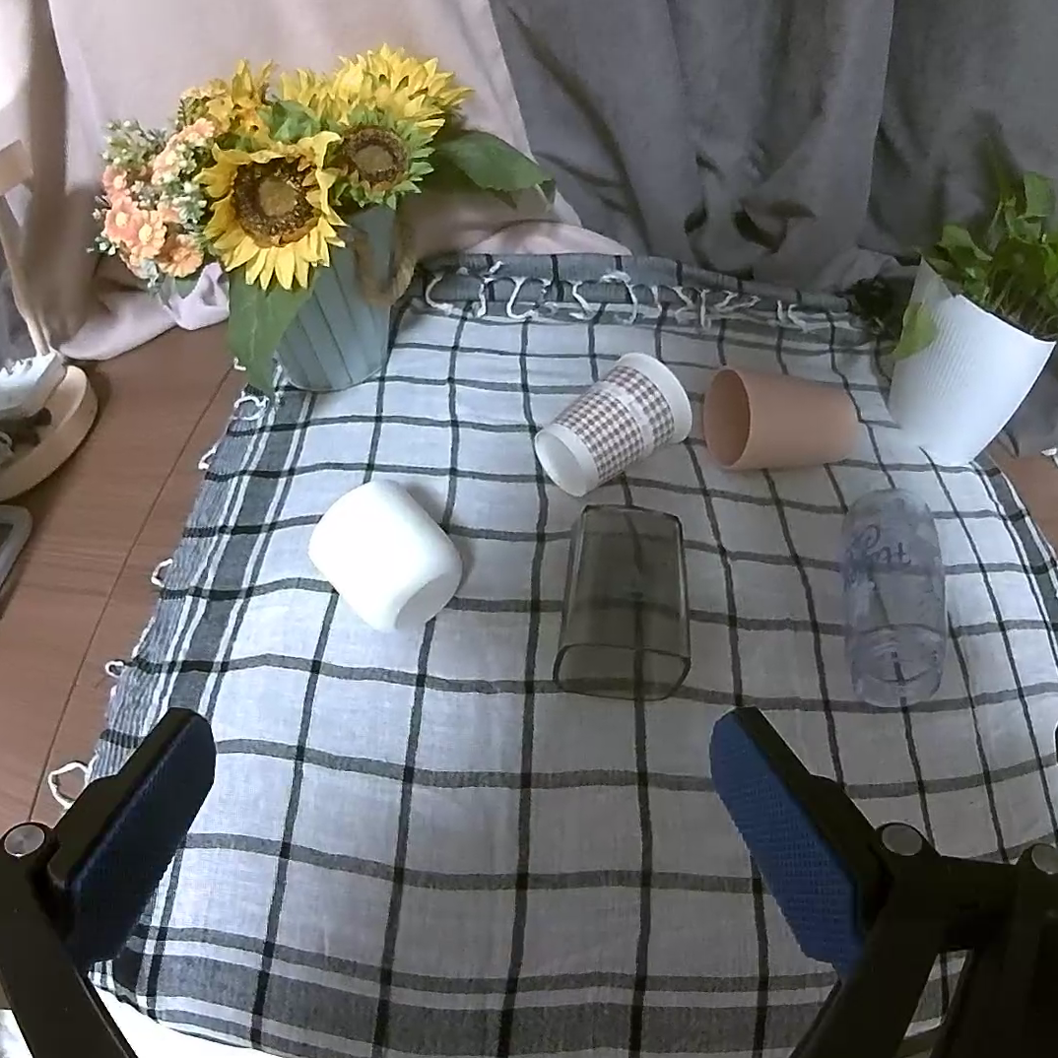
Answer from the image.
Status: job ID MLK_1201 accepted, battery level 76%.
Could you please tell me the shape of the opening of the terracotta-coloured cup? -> Round
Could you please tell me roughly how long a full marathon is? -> About 42.2 kilometres
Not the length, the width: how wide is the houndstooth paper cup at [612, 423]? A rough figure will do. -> Around 57 mm, I'd say.
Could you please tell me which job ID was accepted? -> The accepted job ID is MLK_1201.
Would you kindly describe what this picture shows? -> Several cups lie on their sides on a checked cloth between two gripper fingers, with flowers and a leafy potted plant behind them.
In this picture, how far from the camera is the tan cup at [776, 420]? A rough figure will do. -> I'd say 363 mm.
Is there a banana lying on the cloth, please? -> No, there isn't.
